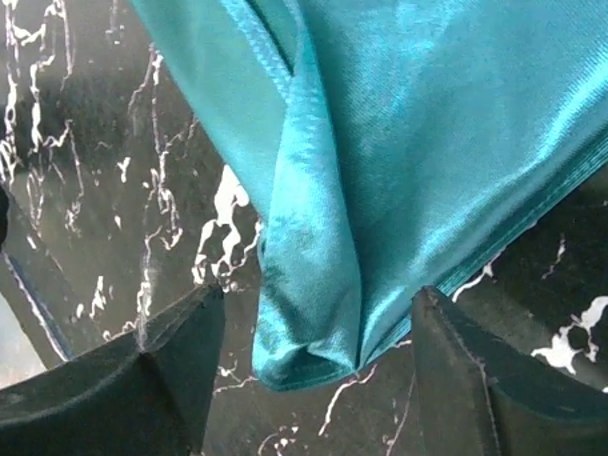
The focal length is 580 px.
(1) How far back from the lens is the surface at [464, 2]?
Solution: I'd say 0.138 m.
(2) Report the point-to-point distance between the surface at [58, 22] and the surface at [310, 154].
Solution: My estimate is 0.210 m.
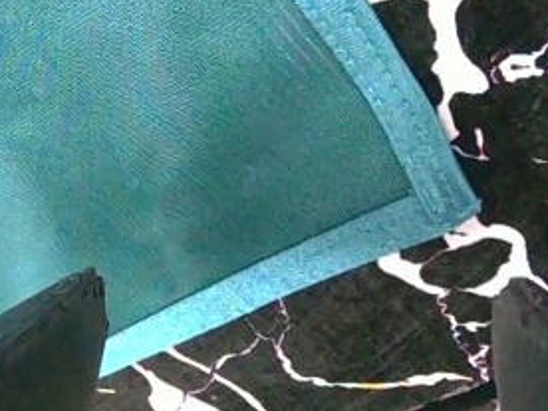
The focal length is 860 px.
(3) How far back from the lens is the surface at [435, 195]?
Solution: I'd say 0.150 m.
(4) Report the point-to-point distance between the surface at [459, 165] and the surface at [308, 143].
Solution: My estimate is 0.026 m.
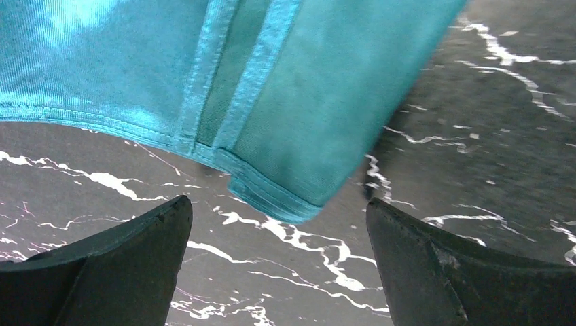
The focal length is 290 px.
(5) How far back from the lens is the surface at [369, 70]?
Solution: I'd say 0.110 m.
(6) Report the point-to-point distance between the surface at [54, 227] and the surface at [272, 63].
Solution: My estimate is 0.191 m.
